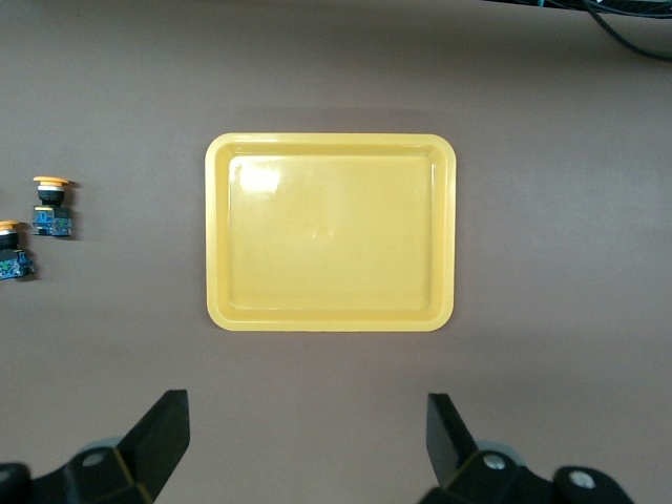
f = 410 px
- est. distance the yellow tray at (331, 232) to the yellow buttons at (13, 252) (centimeters): 43.6
- the spot at pixel (278, 437) distance from viewpoint (centimeters): 58.4
- estimated depth of the yellow tray at (331, 232) (centimeters): 57.1
- the spot at pixel (467, 378) to the spot at pixel (244, 104) dist (centimeters): 50.0
- the spot at pixel (467, 378) depth (centimeters): 58.1
